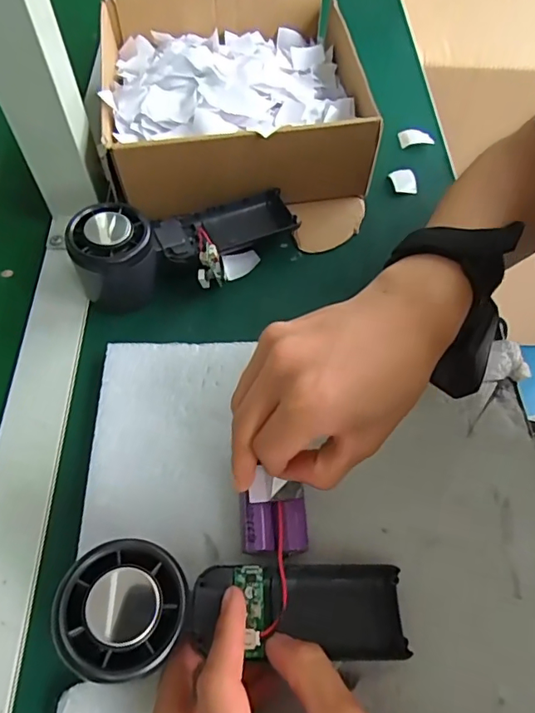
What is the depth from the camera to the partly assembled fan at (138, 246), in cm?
36.1
